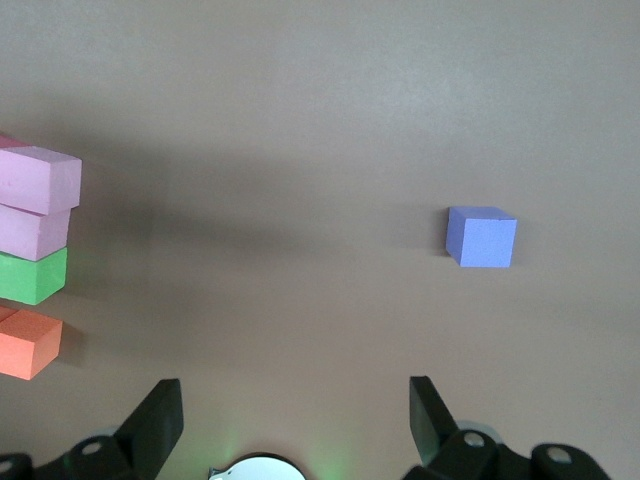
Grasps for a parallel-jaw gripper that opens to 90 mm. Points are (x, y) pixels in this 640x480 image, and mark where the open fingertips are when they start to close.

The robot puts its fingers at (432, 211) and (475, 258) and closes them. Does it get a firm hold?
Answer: No

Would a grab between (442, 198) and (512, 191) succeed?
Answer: No

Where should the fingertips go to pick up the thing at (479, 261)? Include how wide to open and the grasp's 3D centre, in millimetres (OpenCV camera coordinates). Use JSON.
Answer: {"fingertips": [[452, 261], [504, 207]], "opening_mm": 90, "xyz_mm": [191, -8, 474]}

